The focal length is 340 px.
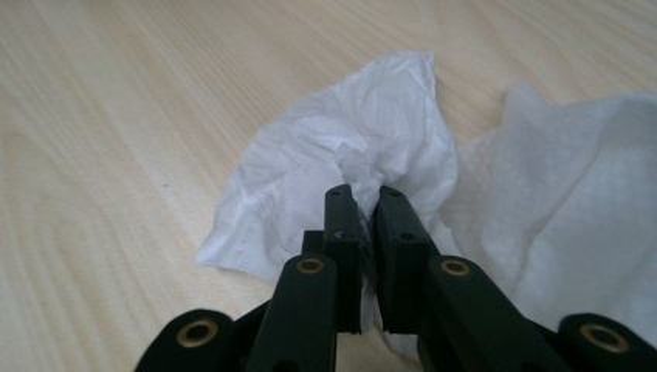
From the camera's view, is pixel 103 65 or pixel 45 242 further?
pixel 103 65

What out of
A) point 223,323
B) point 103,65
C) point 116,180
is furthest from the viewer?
point 103,65

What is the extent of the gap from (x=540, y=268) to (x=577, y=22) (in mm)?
107

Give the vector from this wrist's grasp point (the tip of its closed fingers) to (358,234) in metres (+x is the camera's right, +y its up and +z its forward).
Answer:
(-0.002, -0.004, -0.037)

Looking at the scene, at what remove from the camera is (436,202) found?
95mm

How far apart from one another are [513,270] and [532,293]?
0.020 metres

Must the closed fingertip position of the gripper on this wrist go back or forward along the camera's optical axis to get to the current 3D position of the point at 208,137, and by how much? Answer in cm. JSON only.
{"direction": "forward", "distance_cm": 2.1}

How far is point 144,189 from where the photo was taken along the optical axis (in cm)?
12.7

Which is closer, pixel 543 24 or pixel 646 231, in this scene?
pixel 646 231

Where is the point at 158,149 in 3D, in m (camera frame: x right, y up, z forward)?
(-0.067, 0.014, 0.133)

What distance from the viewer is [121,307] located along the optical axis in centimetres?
11.3

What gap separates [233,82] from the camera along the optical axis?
142 mm

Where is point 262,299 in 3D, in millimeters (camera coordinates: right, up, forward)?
(-19, -34, 99)

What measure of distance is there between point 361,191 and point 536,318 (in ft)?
0.180

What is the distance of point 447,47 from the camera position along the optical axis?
0.140 meters

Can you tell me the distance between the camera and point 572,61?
13.3 centimetres

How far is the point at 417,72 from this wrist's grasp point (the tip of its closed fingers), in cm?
5.0

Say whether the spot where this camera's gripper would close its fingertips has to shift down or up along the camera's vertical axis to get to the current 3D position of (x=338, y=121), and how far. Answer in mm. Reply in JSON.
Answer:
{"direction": "up", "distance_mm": 28}

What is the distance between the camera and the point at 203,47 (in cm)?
14.9

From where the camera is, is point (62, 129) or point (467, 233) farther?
point (62, 129)

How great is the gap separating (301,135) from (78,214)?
3.57 inches

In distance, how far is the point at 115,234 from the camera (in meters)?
0.122

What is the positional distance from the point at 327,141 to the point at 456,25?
0.085 meters

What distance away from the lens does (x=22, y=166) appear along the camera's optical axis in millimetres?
134

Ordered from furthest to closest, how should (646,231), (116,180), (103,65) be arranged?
1. (103,65)
2. (116,180)
3. (646,231)

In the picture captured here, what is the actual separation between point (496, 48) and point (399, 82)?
55 mm

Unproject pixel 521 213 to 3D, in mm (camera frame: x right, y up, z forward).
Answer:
(66, -9, 114)
